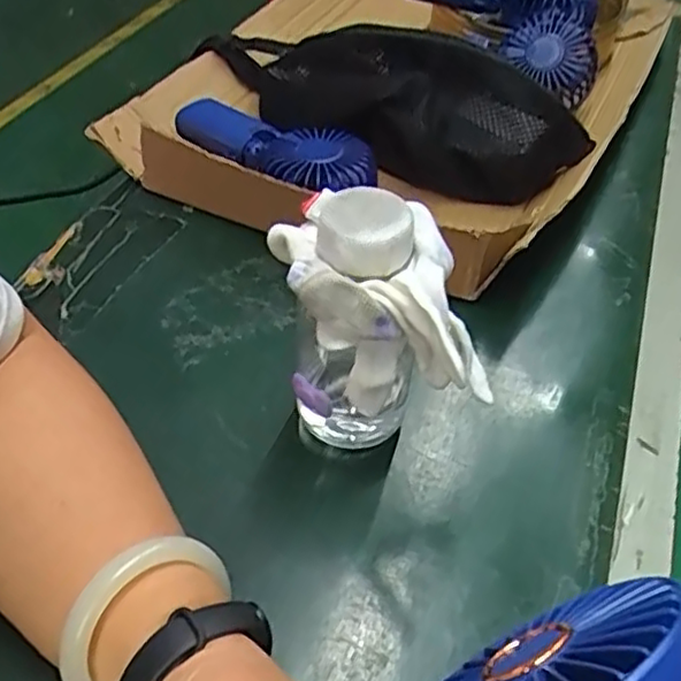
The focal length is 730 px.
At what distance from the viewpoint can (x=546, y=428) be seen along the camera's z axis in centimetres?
43.0

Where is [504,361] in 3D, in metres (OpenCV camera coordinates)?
(0.106, 0.014, 0.469)

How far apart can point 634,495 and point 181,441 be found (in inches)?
10.11

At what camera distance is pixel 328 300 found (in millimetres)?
315

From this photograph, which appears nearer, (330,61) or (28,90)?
(330,61)

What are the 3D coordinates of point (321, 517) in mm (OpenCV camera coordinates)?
(-10, 96, 395)

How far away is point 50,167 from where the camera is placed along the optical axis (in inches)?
73.19

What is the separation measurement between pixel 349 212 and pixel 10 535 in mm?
199

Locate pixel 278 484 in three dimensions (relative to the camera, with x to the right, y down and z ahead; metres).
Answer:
(-0.034, 0.079, 0.399)

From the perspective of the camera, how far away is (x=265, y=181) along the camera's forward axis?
0.48 metres

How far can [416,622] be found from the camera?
0.35 m

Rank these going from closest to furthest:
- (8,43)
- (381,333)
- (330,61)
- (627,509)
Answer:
(381,333), (627,509), (330,61), (8,43)

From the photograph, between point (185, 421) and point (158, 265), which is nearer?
point (185, 421)

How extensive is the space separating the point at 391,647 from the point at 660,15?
673 millimetres

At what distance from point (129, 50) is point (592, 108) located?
156.0 centimetres

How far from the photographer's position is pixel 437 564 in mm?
374

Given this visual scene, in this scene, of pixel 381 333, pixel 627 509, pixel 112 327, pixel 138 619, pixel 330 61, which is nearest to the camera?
pixel 138 619

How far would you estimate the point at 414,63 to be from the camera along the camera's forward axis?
549mm

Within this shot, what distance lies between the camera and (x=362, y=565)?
0.38m

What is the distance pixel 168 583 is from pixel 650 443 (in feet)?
0.95

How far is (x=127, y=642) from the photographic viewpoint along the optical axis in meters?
0.28

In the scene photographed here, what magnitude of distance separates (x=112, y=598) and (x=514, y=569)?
196 mm

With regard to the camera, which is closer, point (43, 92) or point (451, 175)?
point (451, 175)
